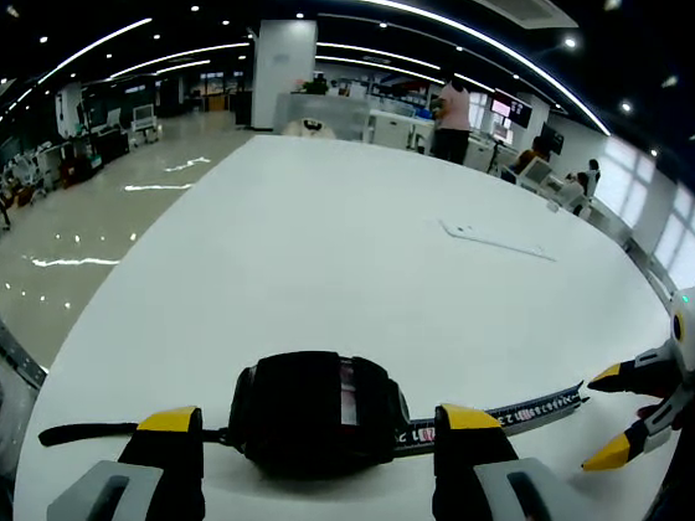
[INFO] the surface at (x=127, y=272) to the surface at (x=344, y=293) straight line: 0.251 metres
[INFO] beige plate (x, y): can't see any beige plate
